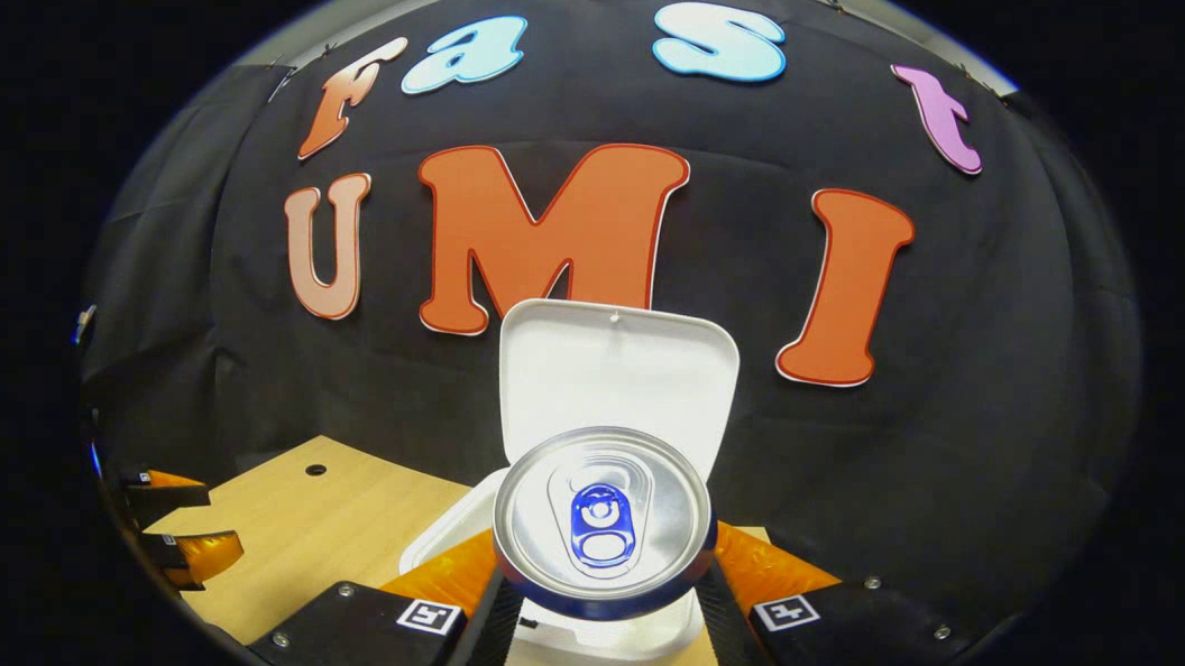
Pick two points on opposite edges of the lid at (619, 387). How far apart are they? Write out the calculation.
Actual size ≈ 18.6 cm
Edge pixels: (500, 378), (731, 397)
Size in pixels = √((731 − 500)² + (397 − 378)²) = 232 px
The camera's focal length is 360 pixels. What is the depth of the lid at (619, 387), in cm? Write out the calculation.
Depth = focal length × actual size / size in pixels = 360 × 18.6 / 232 = 28.9 cm
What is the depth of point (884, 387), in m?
0.403
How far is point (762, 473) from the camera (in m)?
0.500
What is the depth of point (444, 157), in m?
0.356
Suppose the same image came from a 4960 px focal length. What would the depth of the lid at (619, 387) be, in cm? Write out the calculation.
Depth = focal length × actual size / size in pixels = 4960 × 18.6 / 232 = 397.7 cm
